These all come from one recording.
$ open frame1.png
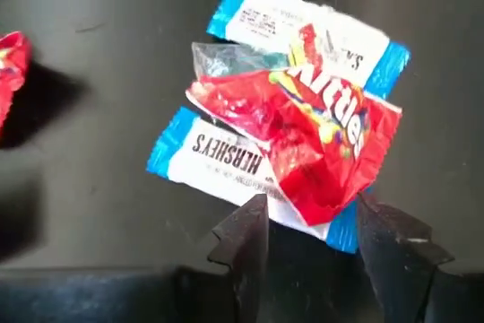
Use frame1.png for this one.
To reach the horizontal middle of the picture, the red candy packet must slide left.
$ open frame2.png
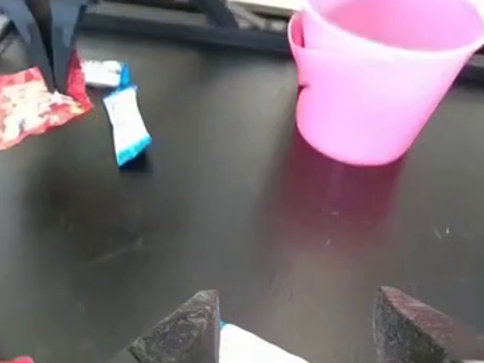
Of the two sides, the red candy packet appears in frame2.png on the left.
